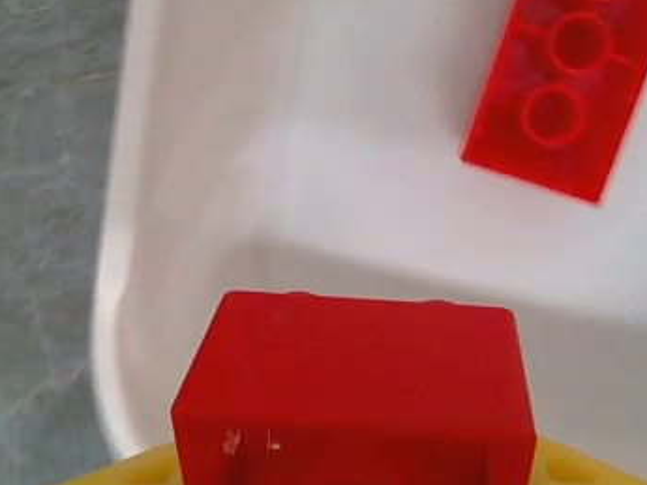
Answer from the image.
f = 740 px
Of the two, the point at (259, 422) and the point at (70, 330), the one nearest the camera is the point at (259, 422).
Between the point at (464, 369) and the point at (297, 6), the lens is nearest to the point at (464, 369).
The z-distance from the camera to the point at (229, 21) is 17.8 centimetres.
